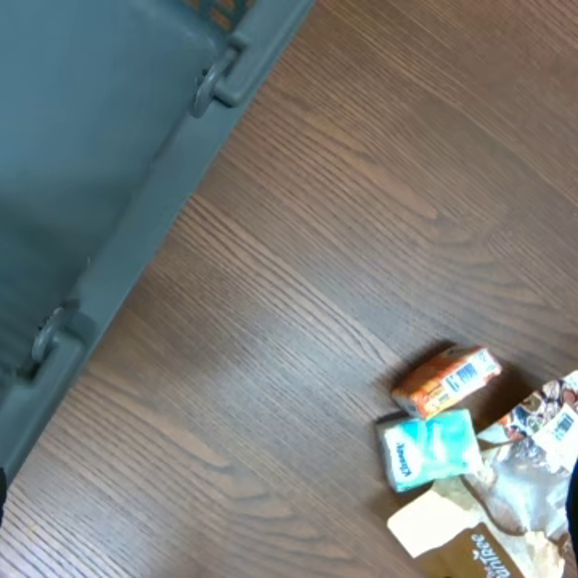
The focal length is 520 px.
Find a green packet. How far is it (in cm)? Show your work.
Pixel: (429, 447)
Endpoints: (385, 459), (473, 436)
Size in pixels = sqrt((473 - 385)^2 + (459 - 436)^2) = 91 px
Physical size ≈ 7.6 cm
Depth = focal length * physical size / size in pixels = 520 * 7.6 / 91 = 43.4 cm
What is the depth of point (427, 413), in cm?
40.6
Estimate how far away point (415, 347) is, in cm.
45.7
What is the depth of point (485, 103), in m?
0.474
